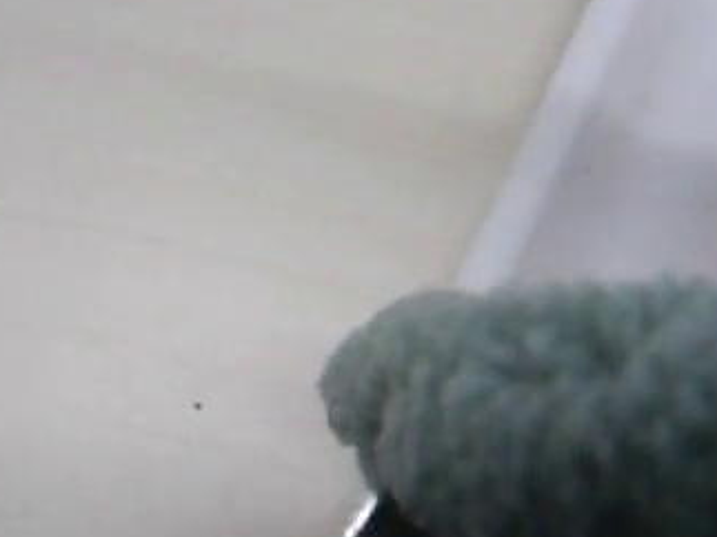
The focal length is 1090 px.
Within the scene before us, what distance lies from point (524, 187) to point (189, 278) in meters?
0.055

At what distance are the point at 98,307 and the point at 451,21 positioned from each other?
0.074 metres

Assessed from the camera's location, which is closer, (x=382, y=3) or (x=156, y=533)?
(x=156, y=533)

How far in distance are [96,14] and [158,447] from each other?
2.92 inches

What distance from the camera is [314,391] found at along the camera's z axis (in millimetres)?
167

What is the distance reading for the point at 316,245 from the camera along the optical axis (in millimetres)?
174

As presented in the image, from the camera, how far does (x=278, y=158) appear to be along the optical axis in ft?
0.585

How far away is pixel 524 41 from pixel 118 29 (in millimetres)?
68

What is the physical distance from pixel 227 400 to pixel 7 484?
0.034m

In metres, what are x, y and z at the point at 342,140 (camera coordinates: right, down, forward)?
(-0.002, -0.021, 0.178)

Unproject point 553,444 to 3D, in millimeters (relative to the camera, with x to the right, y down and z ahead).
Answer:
(16, 14, 87)

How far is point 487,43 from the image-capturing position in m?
0.182

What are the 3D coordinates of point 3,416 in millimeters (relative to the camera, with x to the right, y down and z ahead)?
(-53, 22, 170)

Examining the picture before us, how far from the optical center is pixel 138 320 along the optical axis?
6.78 inches

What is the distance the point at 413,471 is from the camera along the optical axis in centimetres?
9.9

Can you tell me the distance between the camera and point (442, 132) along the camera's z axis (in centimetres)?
17.8

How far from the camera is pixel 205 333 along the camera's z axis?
6.73 inches

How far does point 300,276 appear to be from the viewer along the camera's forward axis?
0.566 ft

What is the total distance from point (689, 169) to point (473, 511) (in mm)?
96
